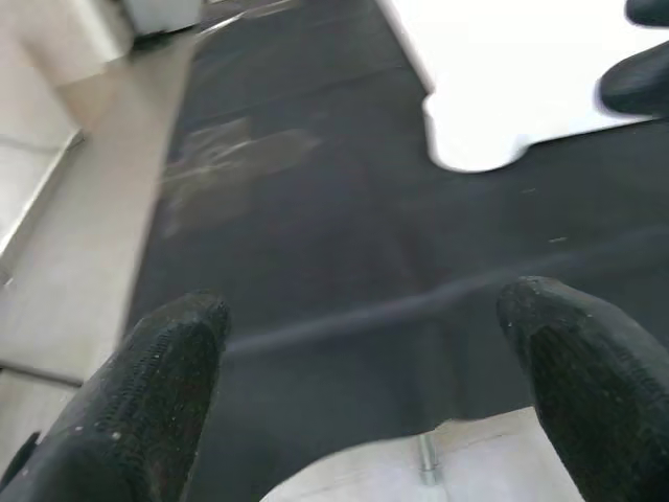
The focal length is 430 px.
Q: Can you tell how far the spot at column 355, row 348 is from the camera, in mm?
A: 218 mm
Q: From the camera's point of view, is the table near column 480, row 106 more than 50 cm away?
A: Nope
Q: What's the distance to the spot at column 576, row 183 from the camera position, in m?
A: 0.25 m
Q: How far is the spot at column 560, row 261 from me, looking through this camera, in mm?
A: 219 mm
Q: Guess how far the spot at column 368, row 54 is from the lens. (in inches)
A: 18 in
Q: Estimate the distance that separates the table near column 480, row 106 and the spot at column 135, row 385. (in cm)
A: 21 cm
